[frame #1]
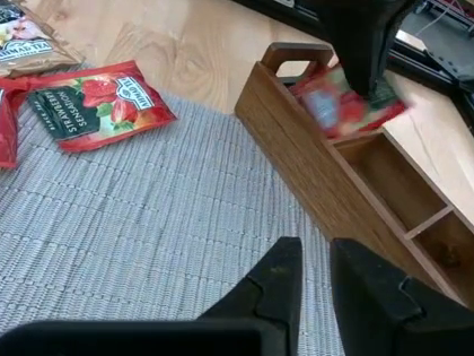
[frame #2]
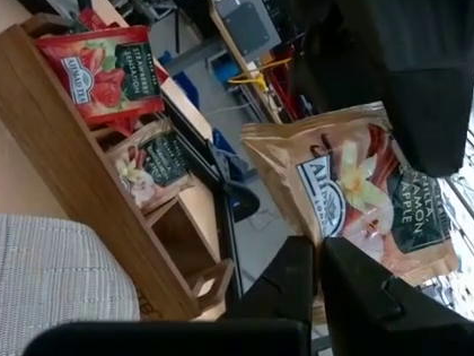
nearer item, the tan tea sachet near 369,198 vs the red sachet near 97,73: The tan tea sachet.
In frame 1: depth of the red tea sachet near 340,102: 26.5 centimeters.
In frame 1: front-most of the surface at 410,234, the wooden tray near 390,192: The surface at 410,234.
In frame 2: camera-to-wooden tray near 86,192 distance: 27.8 centimeters.
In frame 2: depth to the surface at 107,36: 28.2 centimeters.
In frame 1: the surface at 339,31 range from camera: 23.7 centimeters.
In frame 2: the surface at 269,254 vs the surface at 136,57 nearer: The surface at 136,57.
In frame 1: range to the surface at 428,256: 25.5 centimeters.
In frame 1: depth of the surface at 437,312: 5.7 centimeters.
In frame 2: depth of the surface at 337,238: 9.7 centimeters.
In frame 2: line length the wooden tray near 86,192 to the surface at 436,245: 24.0 centimeters.
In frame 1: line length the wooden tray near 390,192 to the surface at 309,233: 8.2 centimeters.
